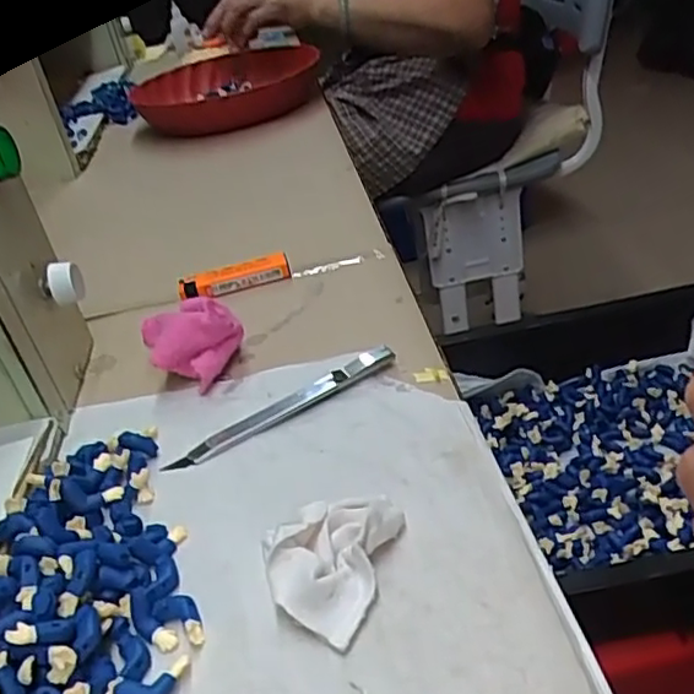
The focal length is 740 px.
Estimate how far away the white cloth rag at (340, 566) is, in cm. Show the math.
Opposite edges: (383, 497), (315, 634)
Actual size ≈ 6.3 cm
Size in pixels = sqrt((383 - 315)^2 + (634 - 497)^2) = 153 px
Depth = focal length * actual size / size in pixels = 740 * 6.3 / 153 = 30.5 cm
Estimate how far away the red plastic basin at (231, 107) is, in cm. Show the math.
Opposite edges: (133, 106), (319, 58)
Actual size ≈ 24.1 cm
Size in pixels = sqrt((319 - 133)^2 + (106 - 58)^2) = 192 px
Depth = focal length * actual size / size in pixels = 740 * 24.1 / 192 = 92.9 cm
